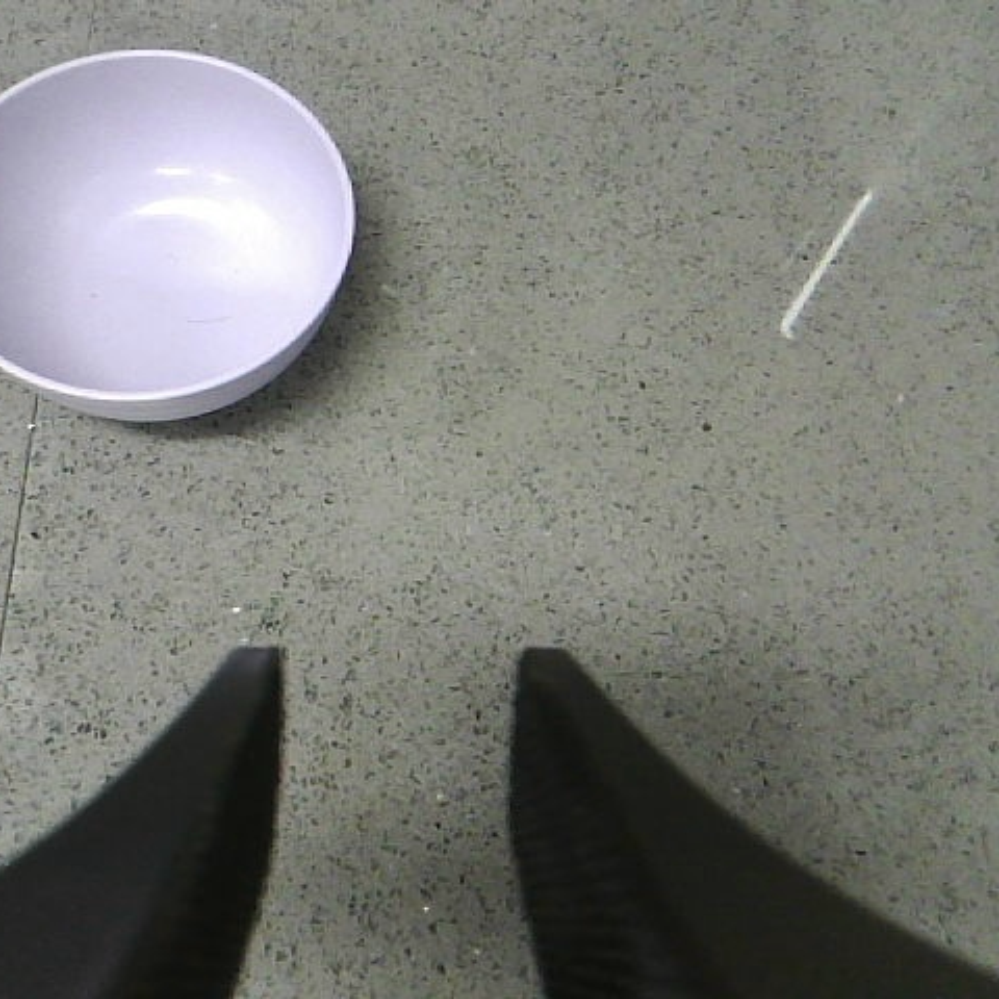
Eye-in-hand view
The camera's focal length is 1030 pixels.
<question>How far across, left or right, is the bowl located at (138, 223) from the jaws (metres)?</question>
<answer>left by 0.091 m</answer>
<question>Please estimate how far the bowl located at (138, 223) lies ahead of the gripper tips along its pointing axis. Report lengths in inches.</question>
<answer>11.1 in</answer>
